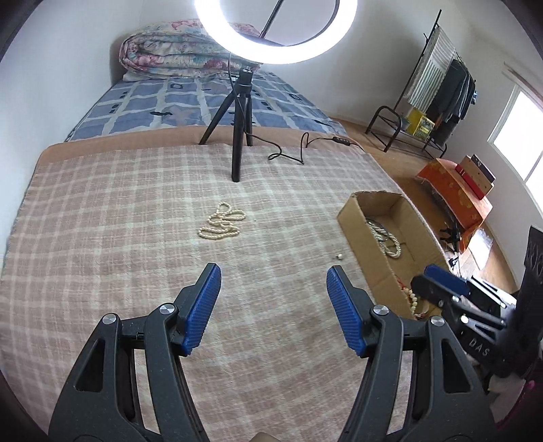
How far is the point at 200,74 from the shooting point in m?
0.83

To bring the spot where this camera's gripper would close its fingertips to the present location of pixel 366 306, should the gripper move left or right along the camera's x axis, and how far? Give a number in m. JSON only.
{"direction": "right", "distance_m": 0.041}

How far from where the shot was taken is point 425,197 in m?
1.38

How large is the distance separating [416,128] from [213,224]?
231.1cm

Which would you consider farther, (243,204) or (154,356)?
(243,204)

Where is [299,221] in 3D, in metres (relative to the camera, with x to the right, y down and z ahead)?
(0.046, 0.012, 0.350)

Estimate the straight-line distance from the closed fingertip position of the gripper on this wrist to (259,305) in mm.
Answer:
133

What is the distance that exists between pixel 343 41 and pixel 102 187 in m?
1.94

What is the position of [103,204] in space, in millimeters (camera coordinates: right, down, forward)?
(-273, -16, 255)

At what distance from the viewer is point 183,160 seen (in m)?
0.37

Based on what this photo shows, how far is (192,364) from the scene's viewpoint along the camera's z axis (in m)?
0.17

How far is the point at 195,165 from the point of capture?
0.37m

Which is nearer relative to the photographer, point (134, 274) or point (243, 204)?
point (134, 274)

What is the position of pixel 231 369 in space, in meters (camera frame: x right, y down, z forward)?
(-0.045, 0.168, 0.178)

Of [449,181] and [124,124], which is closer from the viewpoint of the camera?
[124,124]

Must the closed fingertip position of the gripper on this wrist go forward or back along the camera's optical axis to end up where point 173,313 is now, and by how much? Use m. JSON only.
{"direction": "back", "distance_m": 0.060}

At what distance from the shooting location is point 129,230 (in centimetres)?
24.7

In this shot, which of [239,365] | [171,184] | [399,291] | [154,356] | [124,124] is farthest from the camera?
[124,124]

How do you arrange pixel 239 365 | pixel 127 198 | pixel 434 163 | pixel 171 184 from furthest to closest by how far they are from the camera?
pixel 434 163, pixel 171 184, pixel 127 198, pixel 239 365

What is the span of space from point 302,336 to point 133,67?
3.742ft

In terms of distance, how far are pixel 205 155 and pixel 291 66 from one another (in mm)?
1468

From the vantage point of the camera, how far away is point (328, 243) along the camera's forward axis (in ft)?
1.09

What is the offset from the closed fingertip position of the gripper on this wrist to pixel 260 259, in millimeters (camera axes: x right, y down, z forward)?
(-17, 28, 151)

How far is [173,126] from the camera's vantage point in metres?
0.47

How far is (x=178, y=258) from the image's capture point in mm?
248

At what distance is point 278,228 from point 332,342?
18.8 centimetres

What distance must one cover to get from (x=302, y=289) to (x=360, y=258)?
0.12 m
